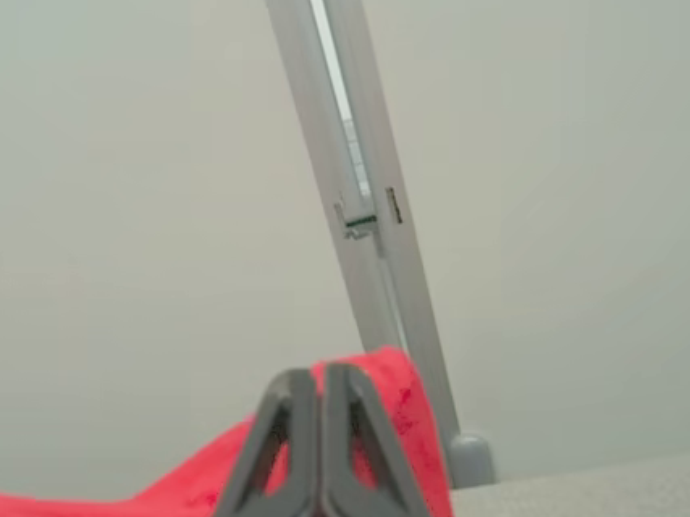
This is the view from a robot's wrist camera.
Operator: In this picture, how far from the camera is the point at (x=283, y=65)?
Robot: Close to 28 inches.
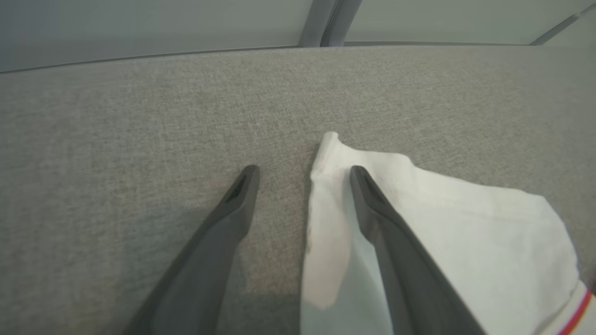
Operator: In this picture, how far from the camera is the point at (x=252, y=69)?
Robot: Close to 4 inches.
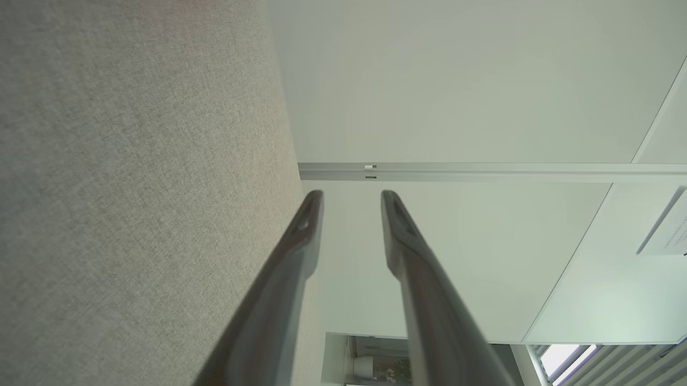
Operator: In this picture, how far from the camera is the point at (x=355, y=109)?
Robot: Close to 28 inches.
